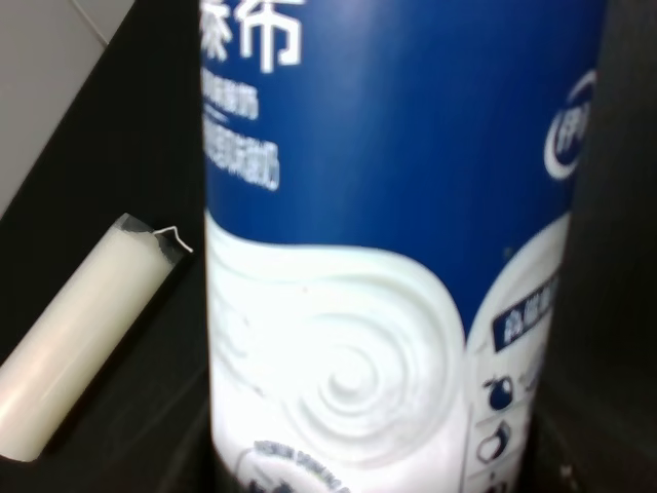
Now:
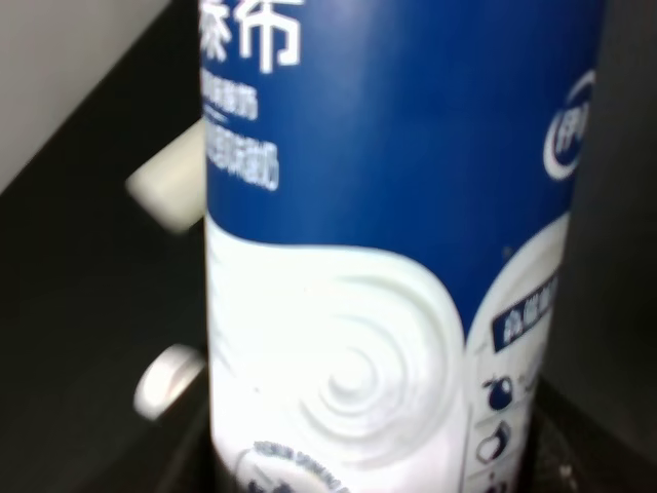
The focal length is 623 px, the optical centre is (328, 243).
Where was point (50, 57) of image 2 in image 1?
out of view
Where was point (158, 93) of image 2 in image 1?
[30, 276]
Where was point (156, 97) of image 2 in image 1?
[28, 280]
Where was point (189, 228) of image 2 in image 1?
[76, 409]
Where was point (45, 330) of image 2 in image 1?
out of view
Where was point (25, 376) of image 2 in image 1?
out of view
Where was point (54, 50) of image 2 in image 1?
out of view
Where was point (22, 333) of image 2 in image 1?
out of view
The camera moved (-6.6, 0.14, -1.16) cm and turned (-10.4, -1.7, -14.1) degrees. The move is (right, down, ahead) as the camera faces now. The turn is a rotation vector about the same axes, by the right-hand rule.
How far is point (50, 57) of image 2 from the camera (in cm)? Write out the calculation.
In image 1: out of view, so can't triangulate
Depth by eye ~ 48.6 cm
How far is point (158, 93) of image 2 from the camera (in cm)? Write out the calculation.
In image 1: (30, 276)
Lens distortion: small
Without the rotation = (30, 276) rotated by (10.4, 1.7, 14.1) degrees = (62, 92)
Disparity in x = 62 - 158 = -96 px
Pixels from centre = 62 - 328 = -266 px
Depth = (focal length * move right - pixels from centre * move ahead) / disparity = (623 * (-6.6) - (-266) * (-1.16)) / (-96) = (-4111.8 - 308.56) / (-96) = -4420.36 / (-96) = 46.0 cm
